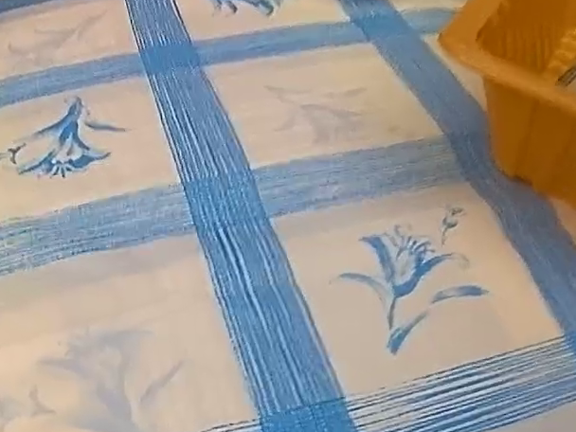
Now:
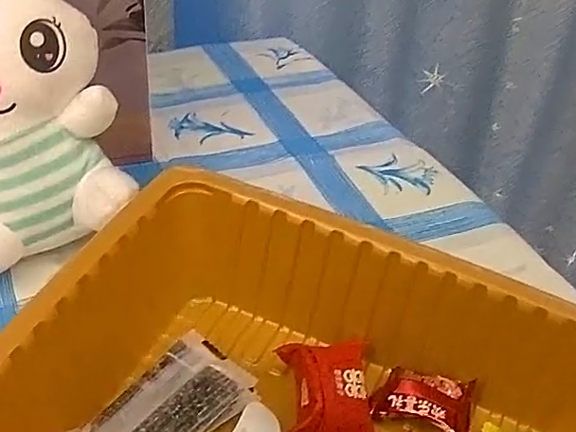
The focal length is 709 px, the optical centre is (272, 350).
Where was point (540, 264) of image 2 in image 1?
out of view
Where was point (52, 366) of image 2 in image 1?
[519, 27]
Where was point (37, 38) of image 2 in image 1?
out of view
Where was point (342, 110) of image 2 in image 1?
out of view
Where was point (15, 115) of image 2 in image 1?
out of view
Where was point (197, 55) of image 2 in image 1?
out of view
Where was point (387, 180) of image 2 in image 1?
out of view
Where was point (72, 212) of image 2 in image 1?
out of view
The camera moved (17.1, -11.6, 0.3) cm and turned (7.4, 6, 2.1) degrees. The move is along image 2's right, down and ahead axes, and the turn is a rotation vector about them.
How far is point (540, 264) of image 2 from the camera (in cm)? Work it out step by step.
In image 1: out of view, so can't triangulate
Estimated depth: about 43.4 cm
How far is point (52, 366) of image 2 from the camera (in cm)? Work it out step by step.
In image 1: (519, 27)
Lens distortion: too large to triangulate
Estimated depth: about 30.0 cm
